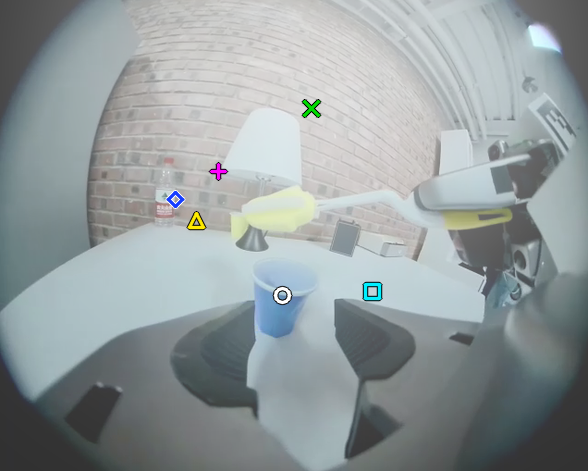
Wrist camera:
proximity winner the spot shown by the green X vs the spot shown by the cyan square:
the spot shown by the cyan square
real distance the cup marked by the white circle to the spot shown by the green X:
66.8 cm
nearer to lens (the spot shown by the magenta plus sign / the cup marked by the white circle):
the cup marked by the white circle
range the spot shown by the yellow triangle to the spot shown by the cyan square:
57.5 cm
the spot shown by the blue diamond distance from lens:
39.5 cm
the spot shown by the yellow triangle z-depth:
44.2 cm
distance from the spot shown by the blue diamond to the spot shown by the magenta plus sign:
18.4 cm
